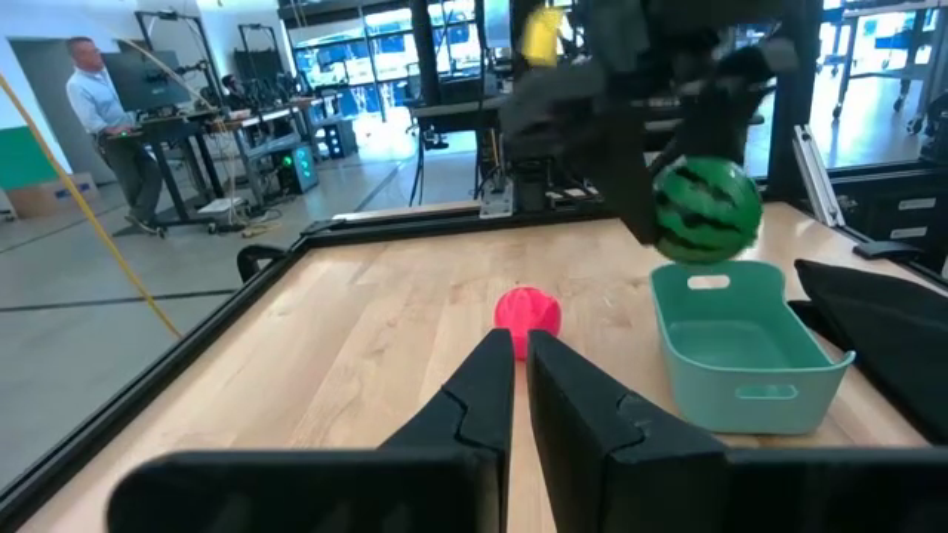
Q1. Say the depth of the red fruit at x=528, y=313. Measure in centimetres.
A1. 41.4cm

Q2. lateral offset of the red fruit at x=528, y=313 from the gripper fingers, in centimetres?
A2. Right by 3.2cm

